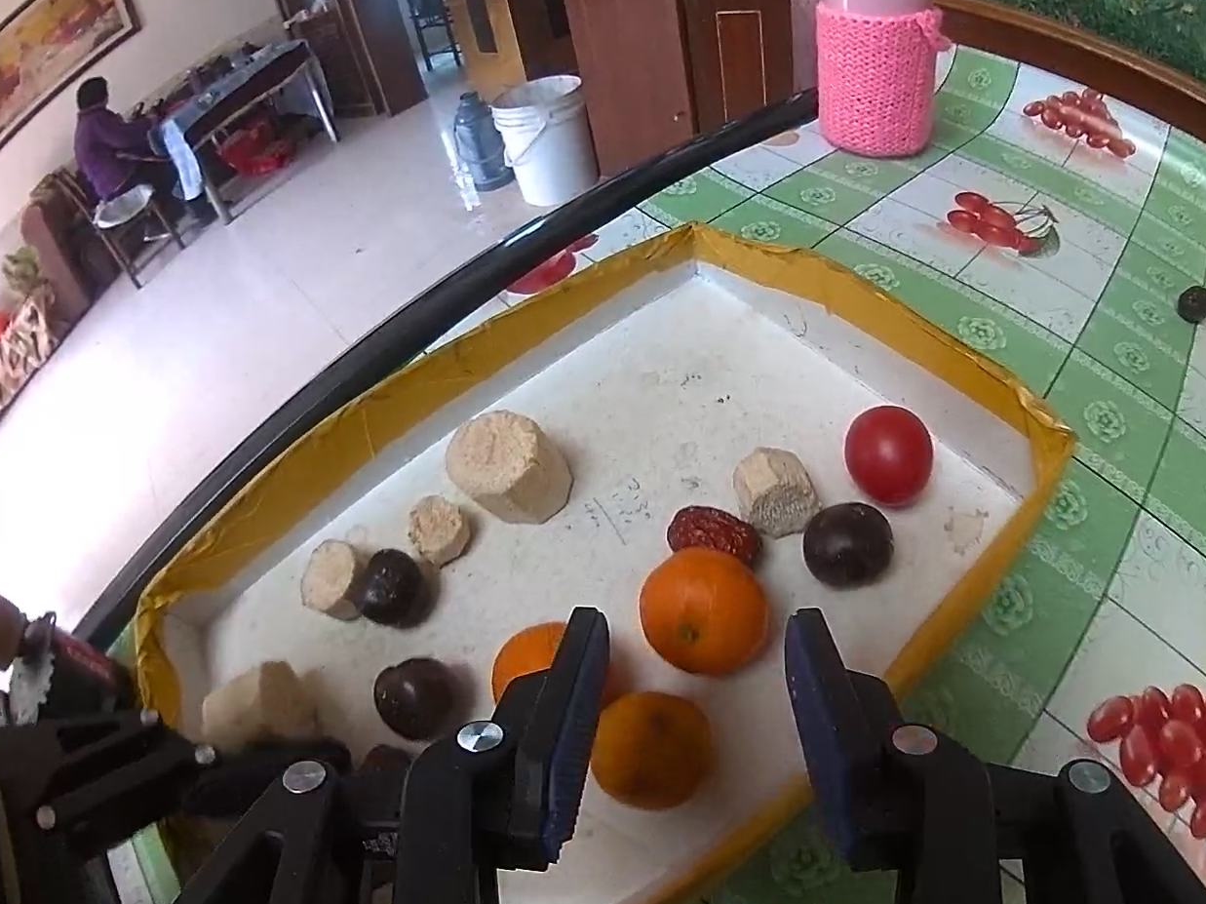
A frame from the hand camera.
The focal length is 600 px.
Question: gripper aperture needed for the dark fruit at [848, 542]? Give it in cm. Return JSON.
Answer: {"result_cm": 2.7}

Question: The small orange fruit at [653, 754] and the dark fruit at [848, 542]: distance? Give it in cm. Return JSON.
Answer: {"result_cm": 8.0}

